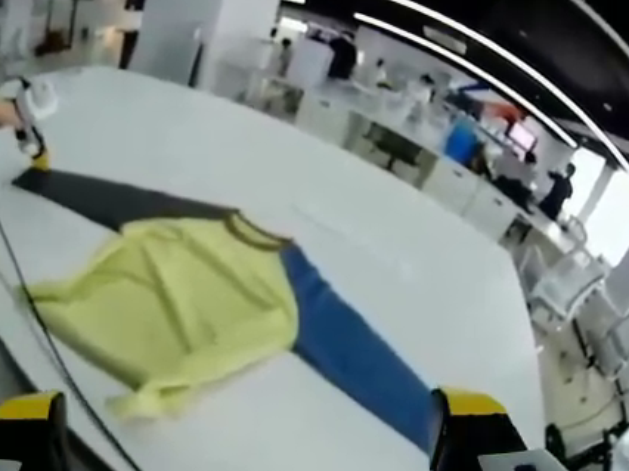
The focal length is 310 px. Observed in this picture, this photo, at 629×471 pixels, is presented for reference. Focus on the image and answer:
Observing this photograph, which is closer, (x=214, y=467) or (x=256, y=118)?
(x=214, y=467)

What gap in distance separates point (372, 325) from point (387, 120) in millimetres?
2203

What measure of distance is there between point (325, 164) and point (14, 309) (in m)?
0.898

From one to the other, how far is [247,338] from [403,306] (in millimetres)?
320

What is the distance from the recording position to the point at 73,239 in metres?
0.373

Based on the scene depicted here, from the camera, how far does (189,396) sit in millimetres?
283

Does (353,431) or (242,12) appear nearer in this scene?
(353,431)

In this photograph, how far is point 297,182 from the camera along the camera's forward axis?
2.626 ft

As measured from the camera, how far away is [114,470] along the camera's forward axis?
0.602 ft

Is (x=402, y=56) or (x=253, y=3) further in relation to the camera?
(x=402, y=56)

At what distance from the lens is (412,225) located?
0.872m

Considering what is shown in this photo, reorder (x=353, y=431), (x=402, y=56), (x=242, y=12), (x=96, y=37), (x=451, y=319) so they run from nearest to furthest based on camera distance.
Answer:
(x=353, y=431) → (x=451, y=319) → (x=242, y=12) → (x=96, y=37) → (x=402, y=56)

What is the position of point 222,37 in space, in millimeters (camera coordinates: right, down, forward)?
(-751, -1878, 2422)

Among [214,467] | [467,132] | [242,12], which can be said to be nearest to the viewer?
[214,467]

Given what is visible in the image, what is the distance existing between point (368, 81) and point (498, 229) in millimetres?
4441

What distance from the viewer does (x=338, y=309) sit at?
1.583 ft

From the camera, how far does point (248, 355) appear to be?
33.8cm

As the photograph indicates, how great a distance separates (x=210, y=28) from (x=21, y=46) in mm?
4158

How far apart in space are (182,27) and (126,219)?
2856mm

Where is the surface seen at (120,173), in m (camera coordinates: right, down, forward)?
(-0.396, -0.139, 0.554)

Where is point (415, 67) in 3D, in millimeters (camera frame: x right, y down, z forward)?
(2465, -3776, 6143)

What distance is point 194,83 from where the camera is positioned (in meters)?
2.432

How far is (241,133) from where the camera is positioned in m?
0.957
